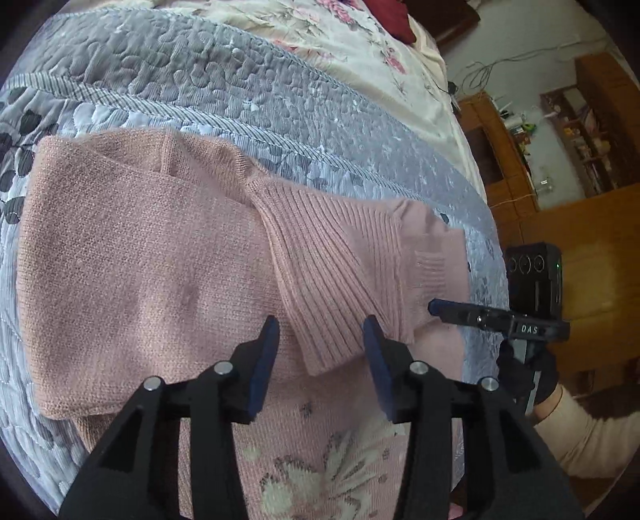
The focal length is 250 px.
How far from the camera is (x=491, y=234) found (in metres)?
0.641

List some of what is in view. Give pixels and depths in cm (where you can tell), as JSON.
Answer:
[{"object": "pink sweater", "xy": [140, 260], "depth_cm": 11.5}, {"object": "wooden shelf", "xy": [592, 132]}]

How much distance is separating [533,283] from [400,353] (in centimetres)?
23.8

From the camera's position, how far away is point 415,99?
517 millimetres

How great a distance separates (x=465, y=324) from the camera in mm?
207

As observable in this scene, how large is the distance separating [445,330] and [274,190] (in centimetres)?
30.0

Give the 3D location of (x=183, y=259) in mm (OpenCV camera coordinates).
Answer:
(-85, -2, 134)

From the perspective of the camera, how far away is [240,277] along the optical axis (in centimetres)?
15.9

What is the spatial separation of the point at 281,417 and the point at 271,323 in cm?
8.5

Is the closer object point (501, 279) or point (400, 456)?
point (400, 456)

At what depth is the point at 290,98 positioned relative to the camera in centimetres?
25.3

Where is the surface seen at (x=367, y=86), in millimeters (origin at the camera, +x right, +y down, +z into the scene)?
(79, -305, 340)

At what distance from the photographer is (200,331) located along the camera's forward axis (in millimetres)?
132

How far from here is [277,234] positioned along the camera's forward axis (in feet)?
0.550

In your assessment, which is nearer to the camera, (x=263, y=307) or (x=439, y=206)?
(x=263, y=307)

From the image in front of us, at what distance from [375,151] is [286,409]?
0.339 meters

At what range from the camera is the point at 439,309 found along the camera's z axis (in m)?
0.231
